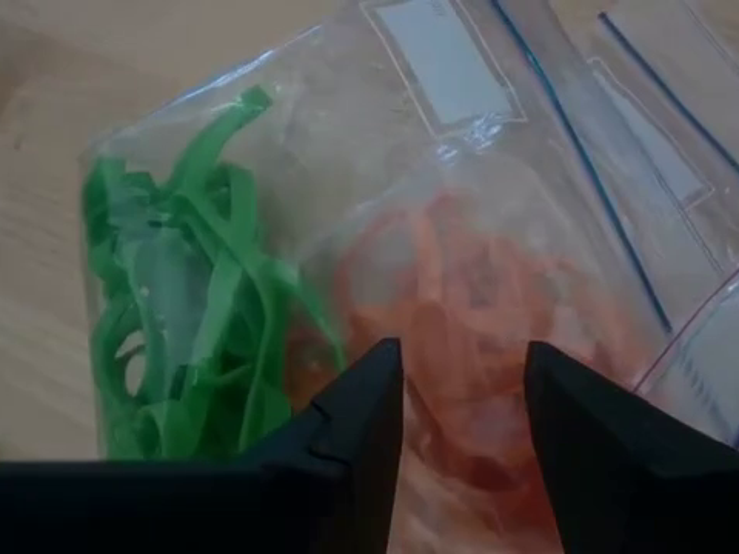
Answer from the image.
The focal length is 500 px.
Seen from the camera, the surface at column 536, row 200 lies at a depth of 142mm.
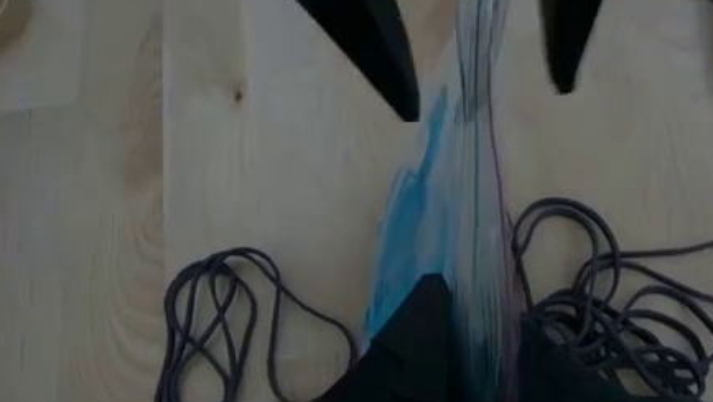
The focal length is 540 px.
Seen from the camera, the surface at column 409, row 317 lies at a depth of 83mm.
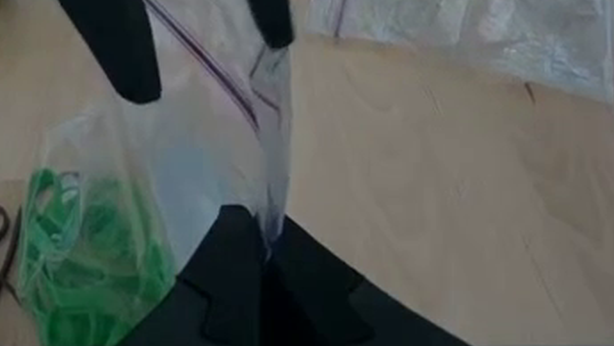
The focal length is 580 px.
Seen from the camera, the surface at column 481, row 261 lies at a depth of 242mm.
